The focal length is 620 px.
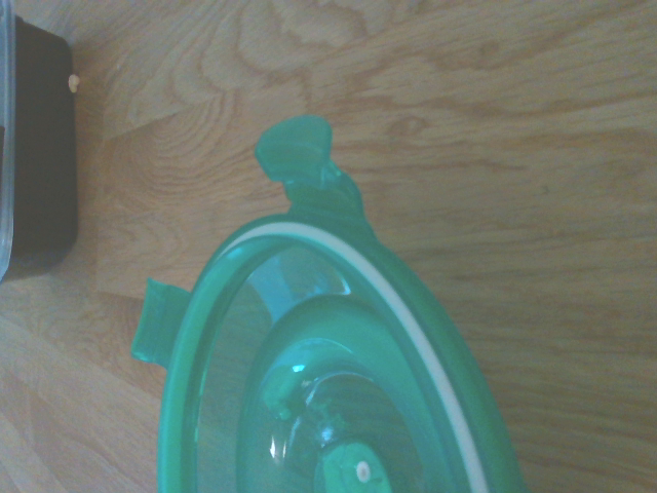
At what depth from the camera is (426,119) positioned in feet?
0.609

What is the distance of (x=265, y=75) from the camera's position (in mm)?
261

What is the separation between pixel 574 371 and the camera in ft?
0.477

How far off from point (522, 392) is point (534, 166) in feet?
0.185

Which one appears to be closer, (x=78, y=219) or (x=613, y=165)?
(x=613, y=165)

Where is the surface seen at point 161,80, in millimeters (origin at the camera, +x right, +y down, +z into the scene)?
(-94, -89, 349)

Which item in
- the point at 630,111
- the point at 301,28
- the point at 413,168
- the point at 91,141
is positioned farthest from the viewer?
the point at 91,141

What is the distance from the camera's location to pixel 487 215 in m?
0.167

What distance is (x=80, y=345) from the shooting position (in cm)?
44.4

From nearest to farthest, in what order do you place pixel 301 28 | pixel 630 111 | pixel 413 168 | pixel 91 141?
1. pixel 630 111
2. pixel 413 168
3. pixel 301 28
4. pixel 91 141

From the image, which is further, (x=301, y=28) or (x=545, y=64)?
(x=301, y=28)

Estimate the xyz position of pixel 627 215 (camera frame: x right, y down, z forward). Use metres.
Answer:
(0.065, -0.006, 0.137)

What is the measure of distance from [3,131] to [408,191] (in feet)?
1.143

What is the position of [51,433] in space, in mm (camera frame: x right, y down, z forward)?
(-219, 152, 495)

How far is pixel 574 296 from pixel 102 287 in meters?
0.340

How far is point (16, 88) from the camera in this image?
44.4cm

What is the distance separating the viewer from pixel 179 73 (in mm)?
330

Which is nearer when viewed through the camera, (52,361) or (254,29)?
(254,29)

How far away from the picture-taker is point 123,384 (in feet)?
1.227

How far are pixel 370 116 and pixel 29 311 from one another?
0.474 metres

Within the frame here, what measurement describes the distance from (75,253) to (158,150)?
0.534 ft

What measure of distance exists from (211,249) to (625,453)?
7.97 inches

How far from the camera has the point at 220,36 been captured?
0.963ft
